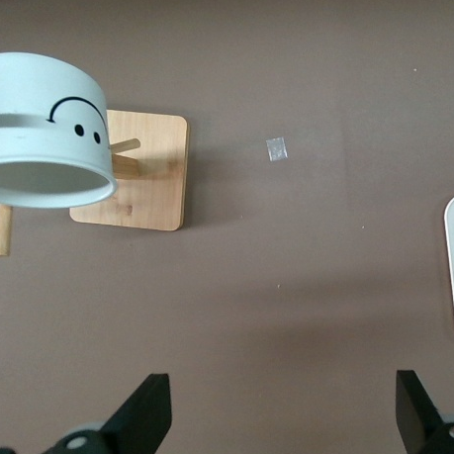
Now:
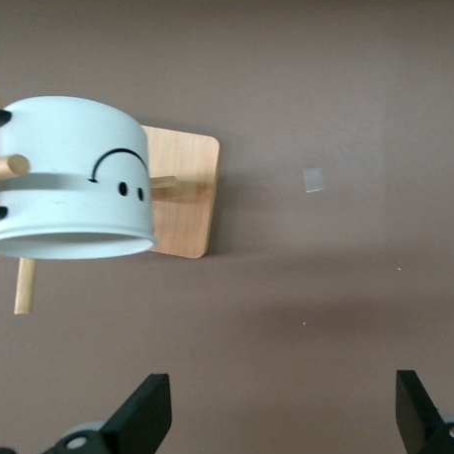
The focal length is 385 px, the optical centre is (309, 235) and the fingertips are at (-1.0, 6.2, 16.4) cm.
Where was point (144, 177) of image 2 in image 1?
[101, 125]
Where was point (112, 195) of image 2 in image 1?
[69, 134]
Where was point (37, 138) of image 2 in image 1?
out of view
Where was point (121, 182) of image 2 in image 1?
[77, 124]
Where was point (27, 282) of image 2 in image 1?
[4, 228]
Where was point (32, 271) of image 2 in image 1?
[8, 219]
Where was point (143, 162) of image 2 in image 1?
[99, 112]
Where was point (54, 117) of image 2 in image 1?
[13, 67]
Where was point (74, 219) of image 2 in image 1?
[35, 150]
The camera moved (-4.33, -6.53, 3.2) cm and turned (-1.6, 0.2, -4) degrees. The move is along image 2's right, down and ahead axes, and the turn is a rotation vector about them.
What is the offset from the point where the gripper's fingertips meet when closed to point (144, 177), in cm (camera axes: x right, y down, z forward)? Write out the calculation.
Match in image 1: (101, 125)
Lens distortion: small
Corrected for the turn = (101, 125) rotated by (1.6, -0.2, 4) degrees = (106, 99)
Disparity in y = 99 - 177 = -78 px
Pixels from centre = 99 - 235 = -136 px
Depth = (focal length × move down - pixels from centre × move ahead) / disparity = (385 × (-6.53) - (-136) × 3.2) / (-78) = (-2514.05 - (-435.2)) / (-78) = -2078.85 / (-78) = 26.7 cm
Right of the camera = (x - centre x) × depth / focal length = (144 - 309) × 26.7 / 385 = -11.4 cm
Down from the camera = (y - centre y) × depth / focal length = (177 - 235) × 26.7 / 385 = -4.0 cm
From the fingertips = (right, down, depth) - fingertips = (-11.4, -4.0, 26.7) - (-1.0, 6.2, 16.4) = (-10.4, -10.2, 10.3) cm
Between the fingers? no
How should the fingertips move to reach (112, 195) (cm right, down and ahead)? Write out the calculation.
Match in image 1: (69, 134)
Lens distortion: small
Corrected for the turn = (69, 134) rotated by (1.6, -0.2, 4) degrees = (73, 105)
Disparity in y = 105 - 195 = -90 px
Pixels from centre = 105 - 235 = -130 px
Depth = (focal length × move down - pixels from centre × move ahead) / disparity = (385 × (-6.53) - (-130) × 3.2) / (-90) = (-2514.05 - (-416)) / (-90) = -2098.05 / (-90) = 23.3 cm
Right of the camera ≈ -12.1 cm
Down from the camera ≈ -2.5 cm
From the fingertips = (right, down, depth) - fingertips = (-12.1, -2.5, 23.3) - (-1.0, 6.2, 16.4) = (-11.1, -8.7, 6.9) cm
Between the fingers? no
